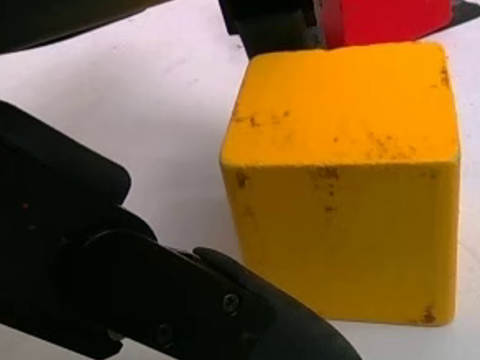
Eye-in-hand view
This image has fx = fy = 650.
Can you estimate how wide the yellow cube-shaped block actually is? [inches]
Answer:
It's about 1.7 in across.
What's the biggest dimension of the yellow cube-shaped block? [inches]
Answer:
Somewhere around 2.5 in.
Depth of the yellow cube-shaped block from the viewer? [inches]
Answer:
It's about 4.9 in away.
